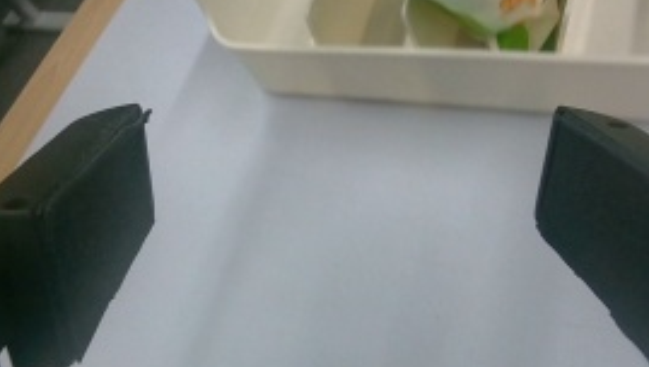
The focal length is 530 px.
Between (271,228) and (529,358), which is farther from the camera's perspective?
(271,228)

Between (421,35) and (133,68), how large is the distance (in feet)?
0.684

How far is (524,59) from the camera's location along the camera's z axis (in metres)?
0.200

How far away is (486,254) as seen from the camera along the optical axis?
0.219m

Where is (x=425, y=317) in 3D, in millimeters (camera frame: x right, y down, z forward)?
(41, 54, 214)

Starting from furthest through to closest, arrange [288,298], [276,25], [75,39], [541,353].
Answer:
1. [75,39]
2. [276,25]
3. [288,298]
4. [541,353]

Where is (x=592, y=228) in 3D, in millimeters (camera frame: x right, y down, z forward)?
(47, 8, 92)

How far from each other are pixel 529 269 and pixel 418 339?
5.2 cm

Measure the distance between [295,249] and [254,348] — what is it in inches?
1.86

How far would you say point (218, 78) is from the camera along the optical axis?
32.1 centimetres

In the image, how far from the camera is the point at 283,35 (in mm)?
309

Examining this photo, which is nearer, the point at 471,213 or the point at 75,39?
the point at 471,213

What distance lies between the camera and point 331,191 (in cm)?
25.6

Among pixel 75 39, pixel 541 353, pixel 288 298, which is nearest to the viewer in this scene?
pixel 541 353

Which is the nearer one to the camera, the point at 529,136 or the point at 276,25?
the point at 529,136

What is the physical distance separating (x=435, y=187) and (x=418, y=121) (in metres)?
0.038

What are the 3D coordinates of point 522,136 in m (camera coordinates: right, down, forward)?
(0.090, -0.022, 0.239)

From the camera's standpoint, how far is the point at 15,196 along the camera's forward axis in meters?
0.072

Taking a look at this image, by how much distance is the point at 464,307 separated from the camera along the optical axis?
0.693 ft

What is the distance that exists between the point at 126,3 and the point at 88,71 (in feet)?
0.220

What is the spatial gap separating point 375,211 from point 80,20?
1.077 feet

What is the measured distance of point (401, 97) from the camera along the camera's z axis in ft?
0.836

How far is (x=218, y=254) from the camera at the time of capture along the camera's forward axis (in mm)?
259
